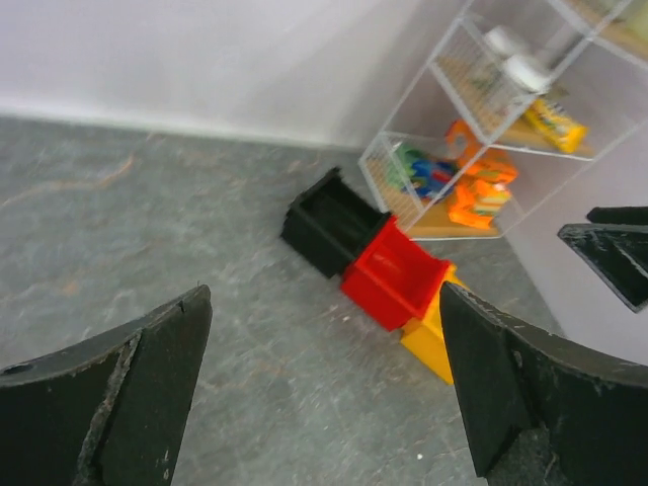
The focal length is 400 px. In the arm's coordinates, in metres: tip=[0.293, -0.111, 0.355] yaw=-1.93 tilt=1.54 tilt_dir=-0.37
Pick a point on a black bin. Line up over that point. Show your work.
Black bin: at (325, 237)
Where the gripper would land: (185, 459)
Error right in the picture ≈ 0.119 m
Error up in the picture ≈ 0.270 m
Picture right, in the arm's axes = (cos(yaw), sin(yaw)) = (cos(-1.93), sin(-1.93)) = (-0.352, -0.936)
Picture up, in the arm's axes = (-sin(yaw), cos(yaw)) = (0.936, -0.352)
Move = error right × picture right + error up × picture up = 0.119 × (-0.352, -0.936) + 0.270 × (0.936, -0.352) = (0.211, -0.206) m
Goal = tip + move = (0.293, -0.111) + (0.211, -0.206) = (0.504, -0.317) m
Length of the move = √(0.211² + (-0.206)²) = 0.295 m
Lined up before the move (within 0.02 m)? 0.295 ≥ 0.02, so no
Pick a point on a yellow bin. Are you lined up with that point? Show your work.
Yellow bin: at (421, 338)
Where the gripper would land: (185, 459)
Error right in the picture ≈ 0.284 m
Error up in the picture ≈ 0.168 m
Picture right, in the arm's axes = (cos(yaw), sin(yaw)) = (cos(-1.93), sin(-1.93)) = (-0.352, -0.936)
Picture up, in the arm's axes = (-sin(yaw), cos(yaw)) = (0.936, -0.352)
Move = error right × picture right + error up × picture up = 0.284 × (-0.352, -0.936) + 0.168 × (0.936, -0.352) = (0.057, -0.325) m
Goal = tip + move = (0.293, -0.111) + (0.057, -0.325) = (0.350, -0.436) m
Length of the move = √(0.057² + (-0.325)²) = 0.330 m
Lined up (within 0.02 m)? 0.330 ≥ 0.02, so no
